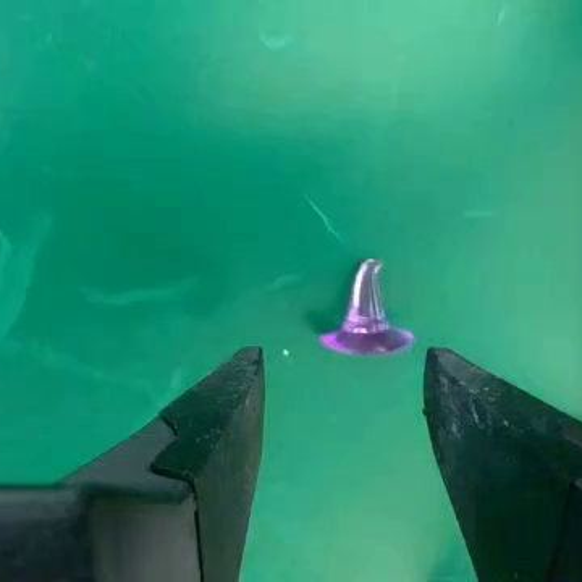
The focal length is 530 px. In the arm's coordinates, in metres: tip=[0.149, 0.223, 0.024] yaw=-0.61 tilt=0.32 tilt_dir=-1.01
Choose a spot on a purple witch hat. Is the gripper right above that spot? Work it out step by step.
Purple witch hat: at (362, 316)
Where the gripper would land: (318, 313)
Error right in the image ≈ 0.012 m
Error up in the image ≈ -0.001 m
Image right, in the arm's axes = (cos(yaw), sin(yaw)) = (cos(-0.61), sin(-0.61)) = (0.820, -0.573)
Image up, in the arm's axes = (-sin(yaw), cos(yaw)) = (0.573, 0.820)
Move = error right × image right + error up × image up = 0.012 × (0.820, -0.573) + (-0.001) × (0.573, 0.820) = (0.009, -0.008) m
Goal = tip + move = (0.149, 0.223) + (0.009, -0.008) = (0.158, 0.215) m
Length of the move = √(0.009² + (-0.008)²) = 0.012 m
Lined up (within 0.02 m)? 0.012 < 0.02, so yes
